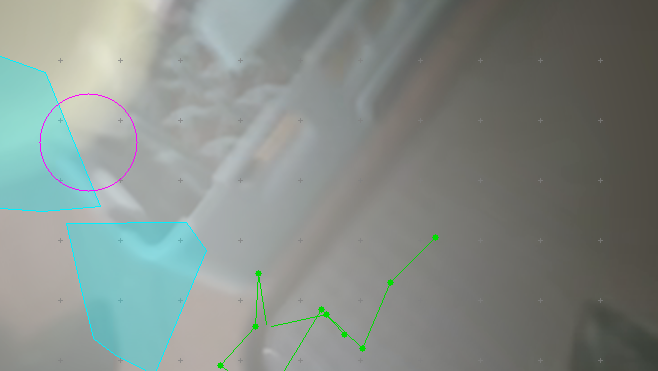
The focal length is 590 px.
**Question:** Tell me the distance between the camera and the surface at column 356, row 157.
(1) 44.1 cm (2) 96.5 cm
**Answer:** (1)

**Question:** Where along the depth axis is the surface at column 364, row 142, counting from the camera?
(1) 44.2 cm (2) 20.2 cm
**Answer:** (1)

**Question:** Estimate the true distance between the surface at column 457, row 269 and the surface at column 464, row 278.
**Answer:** 0.7 cm

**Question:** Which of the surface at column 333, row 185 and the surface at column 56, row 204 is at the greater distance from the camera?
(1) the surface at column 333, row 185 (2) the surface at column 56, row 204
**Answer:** (2)

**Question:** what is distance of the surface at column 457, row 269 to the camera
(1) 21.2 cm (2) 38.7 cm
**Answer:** (2)

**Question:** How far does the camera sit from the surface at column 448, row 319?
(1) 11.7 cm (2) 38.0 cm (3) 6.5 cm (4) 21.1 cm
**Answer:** (2)

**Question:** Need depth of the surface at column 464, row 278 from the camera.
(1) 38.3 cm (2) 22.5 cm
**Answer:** (1)

